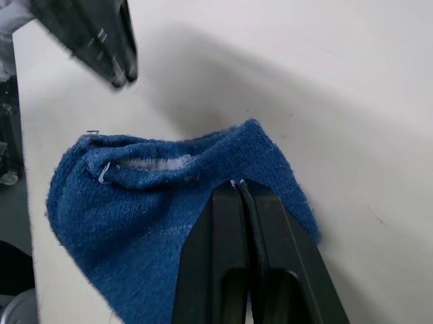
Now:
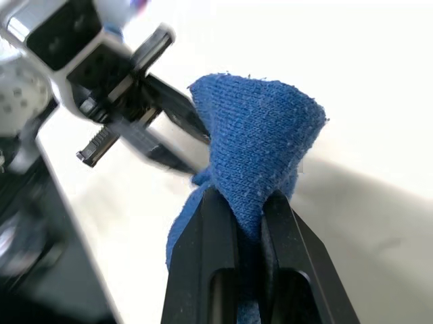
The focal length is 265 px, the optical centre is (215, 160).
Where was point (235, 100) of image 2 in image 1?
moved
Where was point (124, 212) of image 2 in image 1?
hidden
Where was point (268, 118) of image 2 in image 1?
moved
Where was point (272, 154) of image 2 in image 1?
moved
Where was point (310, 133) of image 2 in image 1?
on the gripper
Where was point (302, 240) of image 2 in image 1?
on the gripper
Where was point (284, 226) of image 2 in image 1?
on the gripper
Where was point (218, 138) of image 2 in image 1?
moved
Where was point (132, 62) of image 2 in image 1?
out of view
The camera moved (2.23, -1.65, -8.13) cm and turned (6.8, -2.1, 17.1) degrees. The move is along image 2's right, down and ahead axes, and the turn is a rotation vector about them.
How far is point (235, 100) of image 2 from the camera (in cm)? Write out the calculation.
In image 1: it moved, so can't triangulate
Estimated depth ≈ 7.5 cm
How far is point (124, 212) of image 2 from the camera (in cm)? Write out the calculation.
In image 1: hidden, so can't triangulate
Estimated depth ≈ 28.3 cm
